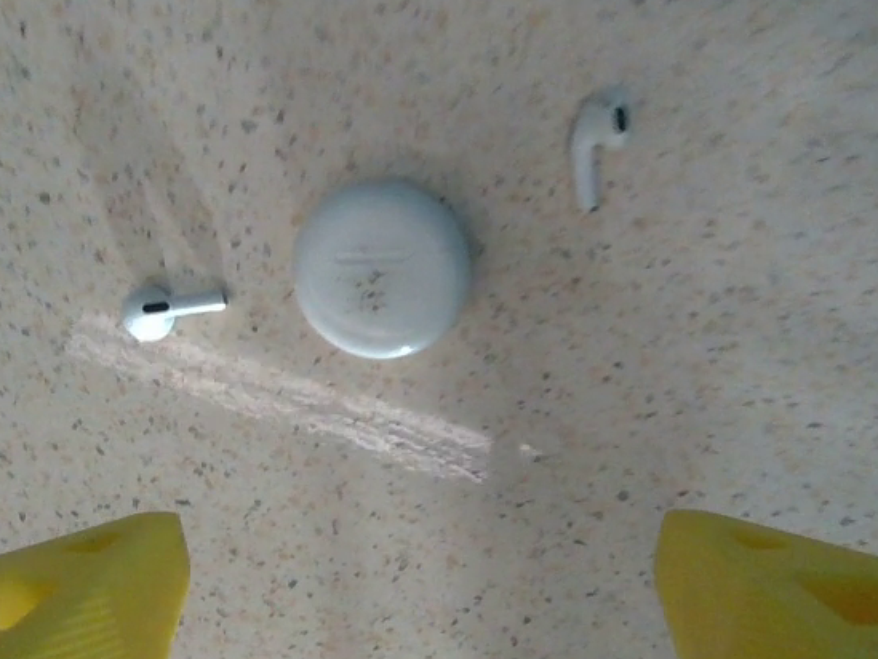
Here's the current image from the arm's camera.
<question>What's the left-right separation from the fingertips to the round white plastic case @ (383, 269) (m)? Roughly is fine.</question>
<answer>left: 0.01</answer>
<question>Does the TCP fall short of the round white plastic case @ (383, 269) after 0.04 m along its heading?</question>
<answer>Yep.</answer>
